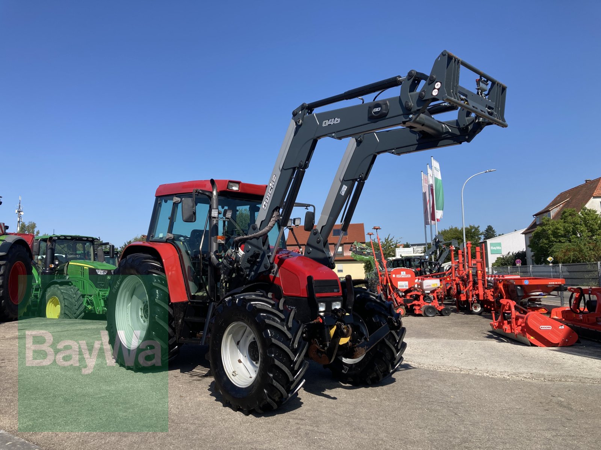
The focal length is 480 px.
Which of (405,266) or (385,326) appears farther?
(405,266)

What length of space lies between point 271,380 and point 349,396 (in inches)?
56.3

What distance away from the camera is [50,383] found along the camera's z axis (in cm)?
571

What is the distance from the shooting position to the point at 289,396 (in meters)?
4.60

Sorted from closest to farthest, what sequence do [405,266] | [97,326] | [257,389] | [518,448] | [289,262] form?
[518,448]
[257,389]
[289,262]
[97,326]
[405,266]

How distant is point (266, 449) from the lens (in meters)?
3.88

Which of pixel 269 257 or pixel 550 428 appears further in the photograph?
pixel 269 257

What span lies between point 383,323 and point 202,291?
242cm

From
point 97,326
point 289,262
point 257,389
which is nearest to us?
point 257,389

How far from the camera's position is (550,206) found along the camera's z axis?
61344 millimetres

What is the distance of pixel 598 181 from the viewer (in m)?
51.8

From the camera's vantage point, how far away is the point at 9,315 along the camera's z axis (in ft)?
36.1

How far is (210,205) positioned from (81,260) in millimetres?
8450

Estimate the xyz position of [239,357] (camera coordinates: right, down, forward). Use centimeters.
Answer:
(-67, 146, 525)

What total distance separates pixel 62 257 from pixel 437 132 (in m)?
11.4

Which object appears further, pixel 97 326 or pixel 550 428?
pixel 97 326

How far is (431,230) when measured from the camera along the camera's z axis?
24.9m

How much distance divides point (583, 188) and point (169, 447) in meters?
60.9

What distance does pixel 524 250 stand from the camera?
67.2 m

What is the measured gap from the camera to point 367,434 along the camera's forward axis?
4.26 meters

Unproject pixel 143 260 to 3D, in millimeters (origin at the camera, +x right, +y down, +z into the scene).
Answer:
(-2150, 487, 6590)

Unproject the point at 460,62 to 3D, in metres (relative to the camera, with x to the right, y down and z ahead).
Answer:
(1.56, -1.58, 4.67)

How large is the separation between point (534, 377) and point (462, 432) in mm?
2846
